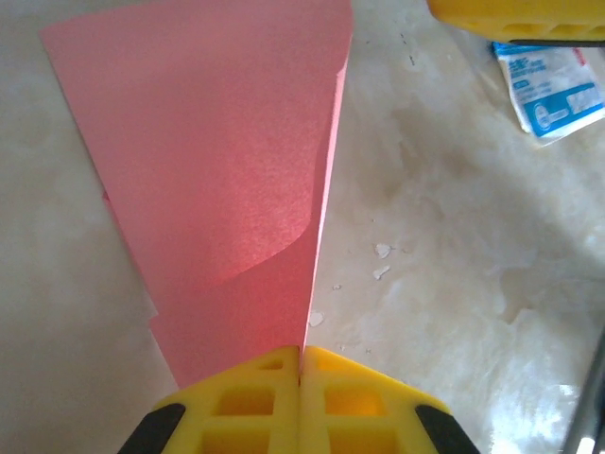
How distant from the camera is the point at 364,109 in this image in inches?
7.26

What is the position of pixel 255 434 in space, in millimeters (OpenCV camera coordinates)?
(-6, 32, 58)

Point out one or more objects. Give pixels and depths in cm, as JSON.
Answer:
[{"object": "blue-and-white packet", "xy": [550, 90], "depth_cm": 29.1}, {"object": "counter", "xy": [454, 285], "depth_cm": 18.5}]

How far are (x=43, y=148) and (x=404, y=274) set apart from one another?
0.14m

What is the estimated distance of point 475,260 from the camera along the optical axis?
0.649ft

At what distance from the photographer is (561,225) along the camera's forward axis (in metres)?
0.26

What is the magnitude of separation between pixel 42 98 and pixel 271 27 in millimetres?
101

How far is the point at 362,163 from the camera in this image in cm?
17.4

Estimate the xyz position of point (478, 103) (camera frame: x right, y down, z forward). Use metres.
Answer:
(0.120, -0.083, 0.242)

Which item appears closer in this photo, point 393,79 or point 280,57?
point 280,57

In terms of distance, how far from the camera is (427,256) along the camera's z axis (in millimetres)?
180

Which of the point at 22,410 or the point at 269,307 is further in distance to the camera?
the point at 269,307

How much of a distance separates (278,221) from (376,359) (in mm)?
68

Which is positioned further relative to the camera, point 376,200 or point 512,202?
point 512,202

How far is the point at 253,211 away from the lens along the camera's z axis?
13.9cm

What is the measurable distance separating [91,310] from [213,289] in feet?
0.12

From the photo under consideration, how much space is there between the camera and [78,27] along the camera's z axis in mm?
123

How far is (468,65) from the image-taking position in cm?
24.7
